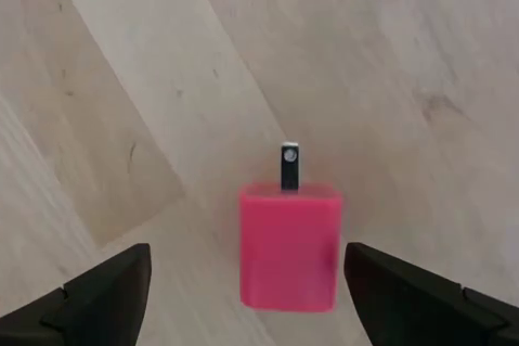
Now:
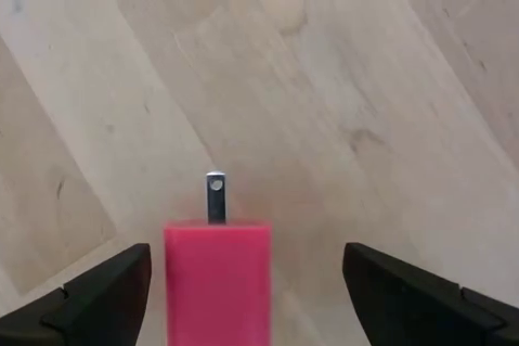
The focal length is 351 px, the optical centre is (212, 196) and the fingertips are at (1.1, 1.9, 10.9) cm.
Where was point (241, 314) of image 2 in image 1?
[309, 277]
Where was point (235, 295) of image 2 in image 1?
[304, 261]
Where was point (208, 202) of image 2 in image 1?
[282, 172]
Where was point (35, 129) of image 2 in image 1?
[107, 93]
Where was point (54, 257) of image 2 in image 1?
[128, 213]
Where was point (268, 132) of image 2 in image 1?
[339, 98]
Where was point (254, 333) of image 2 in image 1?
[317, 295]
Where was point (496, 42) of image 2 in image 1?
out of view
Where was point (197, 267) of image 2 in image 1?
[266, 234]
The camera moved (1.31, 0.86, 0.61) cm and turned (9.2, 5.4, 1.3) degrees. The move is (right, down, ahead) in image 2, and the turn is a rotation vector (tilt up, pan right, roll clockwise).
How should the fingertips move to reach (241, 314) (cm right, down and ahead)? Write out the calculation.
Same point in image 1: (309, 277)
Lens distortion: small
Without the rotation = (309, 277) rotated by (-9.2, -5.4, -1.3) degrees = (281, 335)
Disparity in x = 281 - 241 = 40 px
Pixels from centre = 281 - 212 = 69 px
Depth = (focal length × move right - pixels from centre × move ahead) / disparity = (351 × 1.31 - 69 × 0.61) / 40 = (459.81 - 42.09) / 40 = 417.72 / 40 = 10.4 cm
Right of the camera = (x - centre x) × depth / focal length = (241 - 212) × 10.4 / 351 = 0.9 cm
Down from the camera = (y - centre y) × depth / focal length = (314 - 196) × 10.4 / 351 = 3.5 cm
Offset = (right, down, depth) - fingertips = (0.9, 3.5, 10.4) - (1.1, 1.9, 10.9) = (-0.2, 1.6, -0.5) cm
If I closed now, would that point be between the fingertips? maybe
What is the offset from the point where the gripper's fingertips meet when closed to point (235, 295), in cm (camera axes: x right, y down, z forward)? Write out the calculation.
Same point in image 1: (304, 261)
Lens distortion: small
Without the rotation = (304, 261) rotated by (-9.2, -5.4, -1.3) degrees = (275, 318)
Disparity in x = 275 - 235 = 40 px
Pixels from centre = 275 - 212 = 63 px
Depth = (focal length × move right - pixels from centre × move ahead) / disparity = (351 × 1.31 - 63 × 0.61) / 40 = (459.81 - 38.43) / 40 = 421.38 / 40 = 10.5 cm
Right of the camera = (x - centre x) × depth / focal length = (235 - 212) × 10.5 / 351 = 0.7 cm
Down from the camera = (y - centre y) × depth / focal length = (295 - 196) × 10.5 / 351 = 3.0 cm
Offset = (right, down, depth) - fingertips = (0.7, 3.0, 10.5) - (1.1, 1.9, 10.9) = (-0.4, 1.1, -0.4) cm
If I closed now, would that point be between the fingertips? yes
